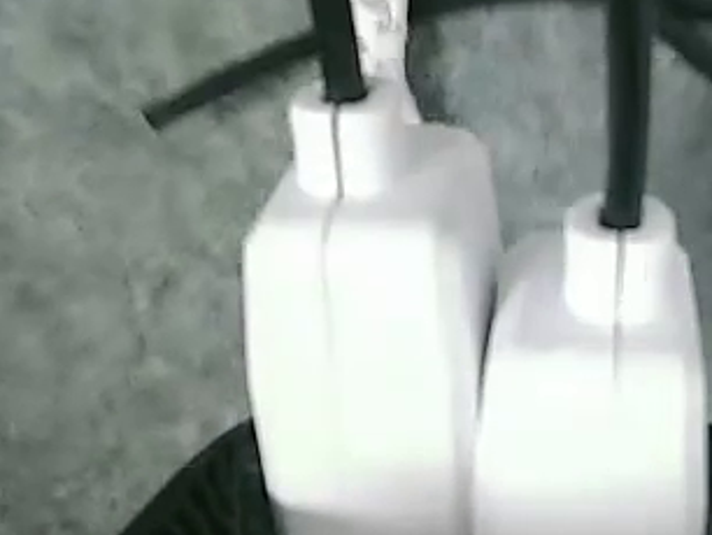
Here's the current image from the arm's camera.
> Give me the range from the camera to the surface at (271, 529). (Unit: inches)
4.7 inches
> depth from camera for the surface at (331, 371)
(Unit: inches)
4.3 inches
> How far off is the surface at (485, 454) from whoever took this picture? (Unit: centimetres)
10.6 centimetres
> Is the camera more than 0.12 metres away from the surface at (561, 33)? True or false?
True
